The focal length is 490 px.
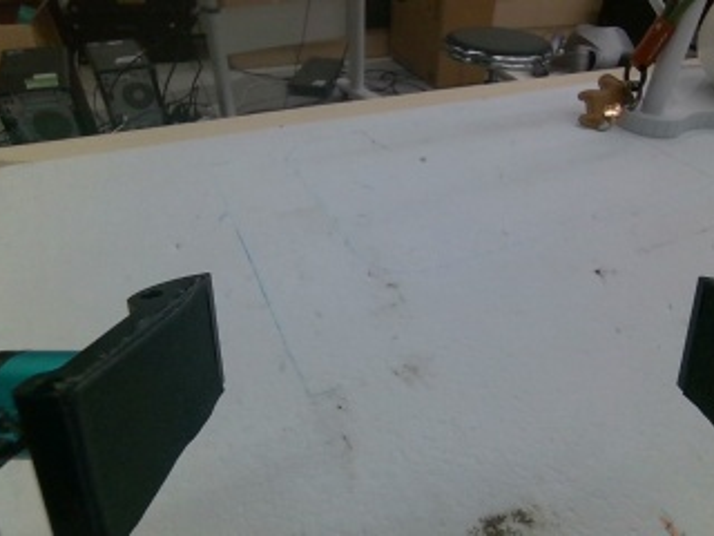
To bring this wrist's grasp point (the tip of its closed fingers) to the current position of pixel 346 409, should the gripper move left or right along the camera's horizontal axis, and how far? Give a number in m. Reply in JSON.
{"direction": "left", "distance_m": 0.024}

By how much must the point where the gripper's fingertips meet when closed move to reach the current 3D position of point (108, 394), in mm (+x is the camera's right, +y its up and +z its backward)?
(-50, -8, 51)

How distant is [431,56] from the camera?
7.405 ft

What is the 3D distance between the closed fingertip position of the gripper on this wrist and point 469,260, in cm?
16.0

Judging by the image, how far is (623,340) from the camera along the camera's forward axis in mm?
218

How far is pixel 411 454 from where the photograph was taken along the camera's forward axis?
7.01 inches

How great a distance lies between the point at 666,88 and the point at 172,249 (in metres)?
0.405

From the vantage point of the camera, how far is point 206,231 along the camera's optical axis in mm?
289

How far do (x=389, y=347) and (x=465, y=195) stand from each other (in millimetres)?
143

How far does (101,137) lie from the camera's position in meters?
0.423

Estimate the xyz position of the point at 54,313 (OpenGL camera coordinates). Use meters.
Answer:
(-0.140, -0.021, -0.238)

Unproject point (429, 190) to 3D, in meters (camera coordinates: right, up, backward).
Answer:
(0.049, 0.052, -0.324)

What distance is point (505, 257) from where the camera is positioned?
0.873ft

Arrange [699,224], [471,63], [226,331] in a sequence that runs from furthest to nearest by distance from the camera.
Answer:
[471,63]
[699,224]
[226,331]

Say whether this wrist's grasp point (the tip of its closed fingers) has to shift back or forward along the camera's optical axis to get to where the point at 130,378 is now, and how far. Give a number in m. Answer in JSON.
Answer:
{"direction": "back", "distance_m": 0.046}

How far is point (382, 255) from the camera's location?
270 millimetres

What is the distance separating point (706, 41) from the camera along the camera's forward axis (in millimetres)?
421

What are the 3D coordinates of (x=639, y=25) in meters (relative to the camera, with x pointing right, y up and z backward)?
(1.429, 1.229, -2.315)

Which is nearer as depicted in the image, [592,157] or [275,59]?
[592,157]

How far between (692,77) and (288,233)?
47.8 centimetres

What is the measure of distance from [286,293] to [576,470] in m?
0.151

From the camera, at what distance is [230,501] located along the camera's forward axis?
16.7cm

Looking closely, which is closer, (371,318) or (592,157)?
(371,318)

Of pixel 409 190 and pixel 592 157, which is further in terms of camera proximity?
pixel 592 157

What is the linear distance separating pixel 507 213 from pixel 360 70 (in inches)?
76.70

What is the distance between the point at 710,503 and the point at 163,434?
184 mm

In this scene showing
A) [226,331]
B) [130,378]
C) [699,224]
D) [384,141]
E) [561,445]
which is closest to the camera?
[130,378]
